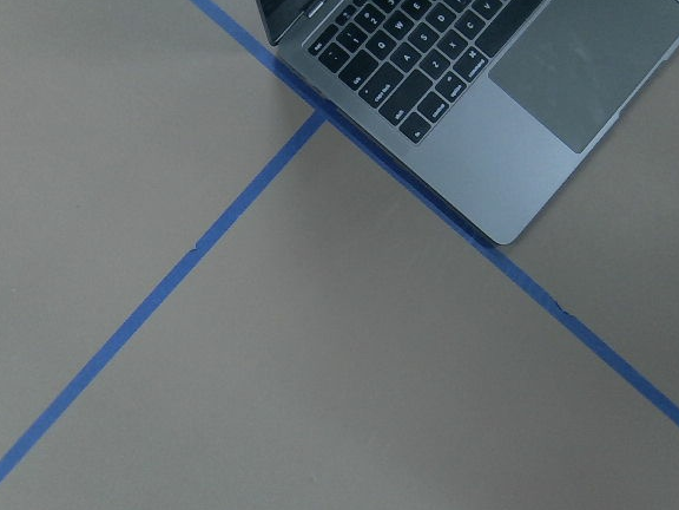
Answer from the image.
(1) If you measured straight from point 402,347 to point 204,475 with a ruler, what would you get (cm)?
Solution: 15.7 cm
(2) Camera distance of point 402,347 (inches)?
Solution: 14.7 in
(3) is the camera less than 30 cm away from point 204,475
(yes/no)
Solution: no
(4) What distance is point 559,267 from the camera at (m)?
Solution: 0.382 m
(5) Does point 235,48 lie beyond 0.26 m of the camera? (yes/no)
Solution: yes
